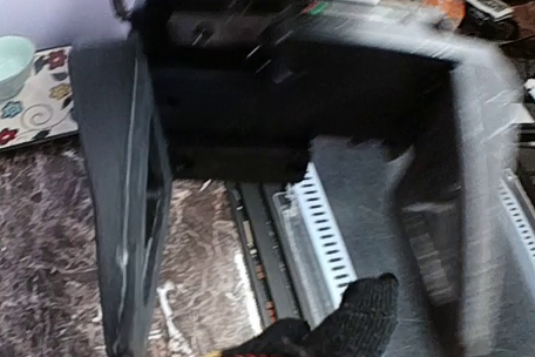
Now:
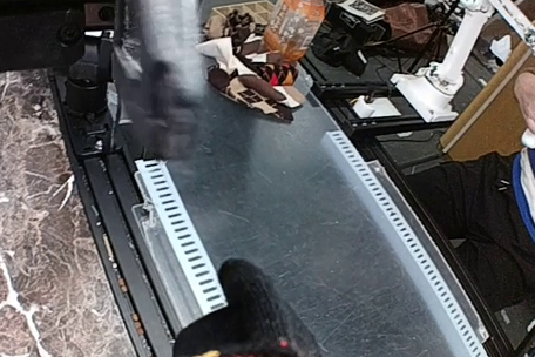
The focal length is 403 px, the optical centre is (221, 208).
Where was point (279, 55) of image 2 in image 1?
hidden
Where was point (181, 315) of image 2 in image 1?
[314, 307]
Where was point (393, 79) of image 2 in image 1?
[527, 84]
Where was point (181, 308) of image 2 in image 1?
[315, 300]
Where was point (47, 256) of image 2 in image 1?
[186, 236]
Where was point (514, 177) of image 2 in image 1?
out of view
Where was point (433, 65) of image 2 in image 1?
out of view
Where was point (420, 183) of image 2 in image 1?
out of view
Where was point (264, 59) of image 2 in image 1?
hidden
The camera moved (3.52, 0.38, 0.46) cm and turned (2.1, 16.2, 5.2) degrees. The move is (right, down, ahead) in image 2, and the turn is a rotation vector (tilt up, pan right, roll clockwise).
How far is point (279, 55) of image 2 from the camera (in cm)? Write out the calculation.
Same point in image 1: hidden, so can't triangulate
Depth by eye ≈ 76.2 cm
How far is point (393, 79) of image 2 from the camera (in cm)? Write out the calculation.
Same point in image 1: (527, 84)
Lens distortion: too large to triangulate
Depth by eye ≈ 90.5 cm
